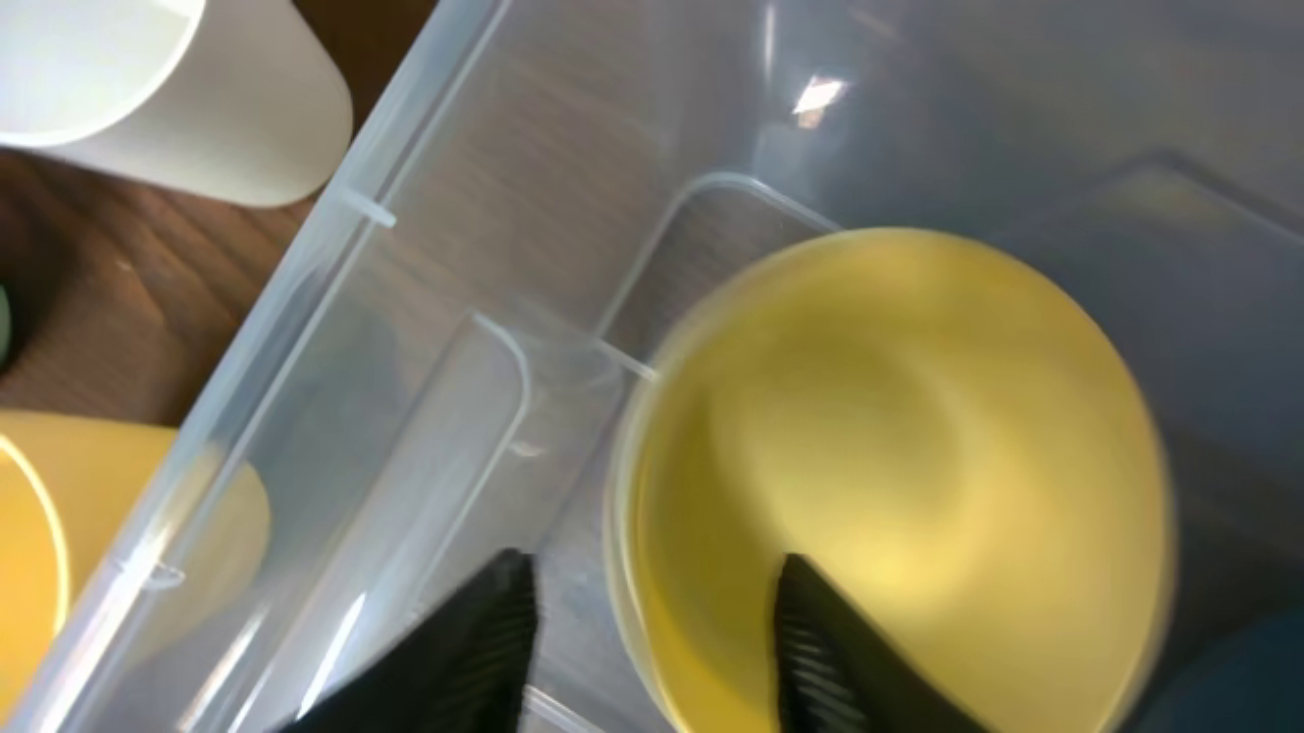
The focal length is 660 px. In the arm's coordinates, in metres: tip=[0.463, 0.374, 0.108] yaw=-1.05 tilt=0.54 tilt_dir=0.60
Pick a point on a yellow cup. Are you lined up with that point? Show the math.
Yellow cup: at (78, 461)
Spot straight below the gripper: (664, 514)
Gap right in the image: about -0.124 m
Gap up in the image: about 0.018 m
Image right, in the arm's axes = (cos(yaw), sin(yaw)) = (cos(-1.05), sin(-1.05)) = (0.498, -0.867)
Image up, in the arm's axes = (-sin(yaw), cos(yaw)) = (0.867, 0.498)
Move = gap right * image right + gap up * image up = -0.124 * (0.498, -0.867) + 0.018 * (0.867, 0.498) = (-0.046, 0.116) m
Target = tip + move = (0.463, 0.374) + (-0.046, 0.116) = (0.417, 0.490) m
Distance to move = sqrt((-0.046)^2 + 0.116^2) = 0.125 m
Lined up (within 0.02 m)? 0.125 >= 0.02, so no
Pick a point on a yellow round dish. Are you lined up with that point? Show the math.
Yellow round dish: at (889, 426)
Spot straight below the gripper: (664, 514)
Gap right in the image: about 0.058 m
Gap up in the image: about 0.028 m
Image right, in the arm's axes = (cos(yaw), sin(yaw)) = (cos(-1.05), sin(-1.05)) = (0.498, -0.867)
Image up, in the arm's axes = (-sin(yaw), cos(yaw)) = (0.867, 0.498)
Move = gap right * image right + gap up * image up = 0.058 * (0.498, -0.867) + 0.028 * (0.867, 0.498) = (0.053, -0.036) m
Target = tip + move = (0.463, 0.374) + (0.053, -0.036) = (0.516, 0.338) m
Distance to move = sqrt(0.053^2 + (-0.036)^2) = 0.064 m
Lined up (within 0.02 m)? 0.064 >= 0.02, so no
